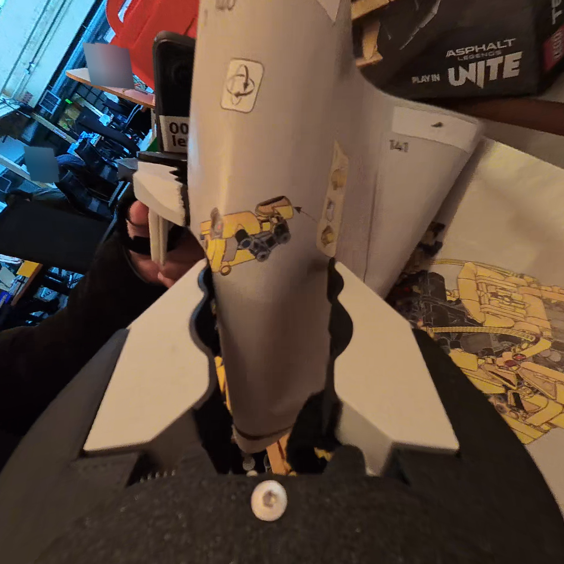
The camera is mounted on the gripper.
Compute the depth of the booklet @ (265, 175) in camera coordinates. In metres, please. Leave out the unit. 0.115
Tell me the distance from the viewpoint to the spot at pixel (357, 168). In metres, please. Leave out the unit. 0.152
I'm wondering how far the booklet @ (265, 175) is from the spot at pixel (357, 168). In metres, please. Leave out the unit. 0.059
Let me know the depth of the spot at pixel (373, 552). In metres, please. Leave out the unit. 0.043
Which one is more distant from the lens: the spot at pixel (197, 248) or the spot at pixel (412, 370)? spot at pixel (197, 248)
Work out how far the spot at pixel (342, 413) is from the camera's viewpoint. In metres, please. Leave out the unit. 0.069
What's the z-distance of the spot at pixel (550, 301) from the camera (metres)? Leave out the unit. 0.152
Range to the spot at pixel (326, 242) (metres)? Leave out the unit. 0.135
